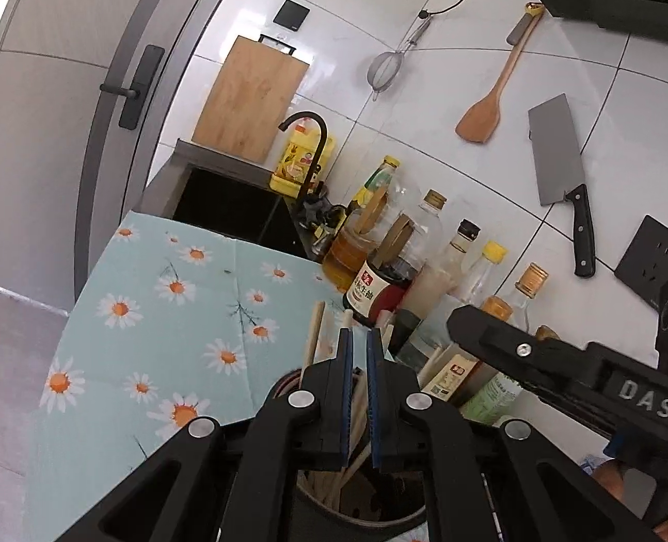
Tell me if the spot at pixel (296, 129) is farther away than the spot at pixel (391, 370).

Yes

Tell me if the spot at pixel (577, 108) is farther away than the spot at pixel (497, 114).

No

Tell me if the spot at pixel (583, 216) is farther away than the spot at pixel (116, 373).

Yes

Give the depth of the spot at pixel (145, 212) relative to the camera. Use mm. No need to be exact.

537 mm

Work out how far the spot at pixel (296, 129) is from the spot at pixel (145, 212). Use mm. No need to be exact.

588 mm

Based on this photo, what's the distance between the spot at pixel (583, 216) and the spot at pixel (391, 370)? Use mm. No need to be exact.

383 mm

In the actual world, the spot at pixel (577, 108) is how far from the spot at pixel (116, 373)? Use mm. No need to be exact.

701 mm

